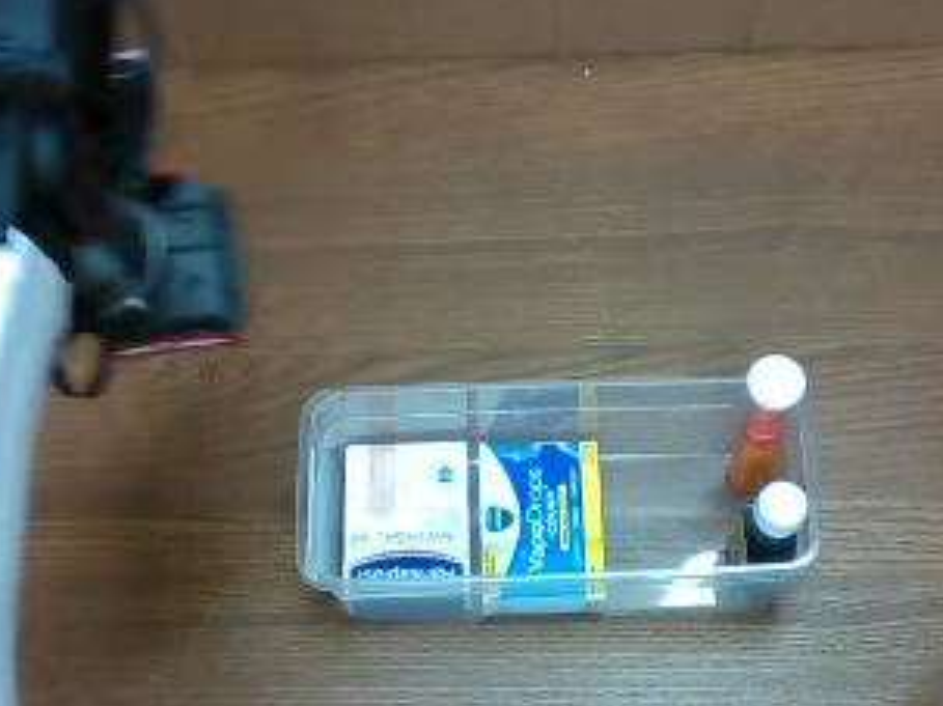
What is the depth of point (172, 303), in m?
0.64
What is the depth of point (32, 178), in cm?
45.3
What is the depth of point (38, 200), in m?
0.46
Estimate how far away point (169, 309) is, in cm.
63.8
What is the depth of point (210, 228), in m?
0.64
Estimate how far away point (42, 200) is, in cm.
46.0
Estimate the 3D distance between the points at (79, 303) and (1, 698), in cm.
20.6
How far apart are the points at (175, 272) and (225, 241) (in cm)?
3.3
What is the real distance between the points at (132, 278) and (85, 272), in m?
0.10
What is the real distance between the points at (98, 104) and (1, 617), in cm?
21.2
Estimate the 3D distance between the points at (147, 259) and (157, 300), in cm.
3.5
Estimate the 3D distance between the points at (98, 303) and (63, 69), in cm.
10.9
